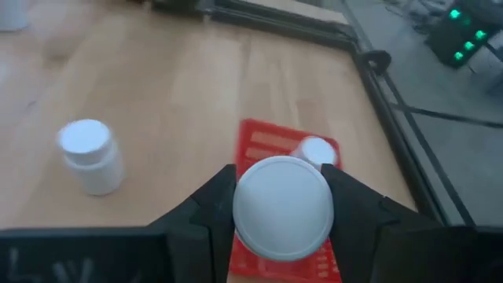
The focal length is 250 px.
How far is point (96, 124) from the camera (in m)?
0.213
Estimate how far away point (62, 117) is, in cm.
28.8
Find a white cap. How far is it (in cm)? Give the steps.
Position in the image: (284, 205)
Endpoints: (282, 156), (282, 260)
Size in pixels = 260 − 156 = 104 px
Real size ≈ 3.5 cm
Depth = focal length × real size ÷ size in pixels = 250 × 3.5 ÷ 104 = 8.4 cm
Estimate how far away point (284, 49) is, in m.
0.503
